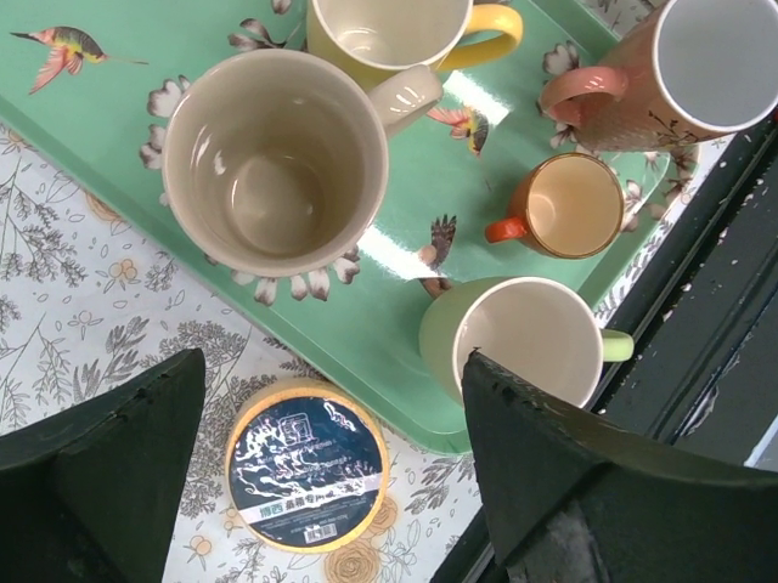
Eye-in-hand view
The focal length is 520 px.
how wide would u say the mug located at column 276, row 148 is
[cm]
8.9
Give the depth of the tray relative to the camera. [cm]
33.6
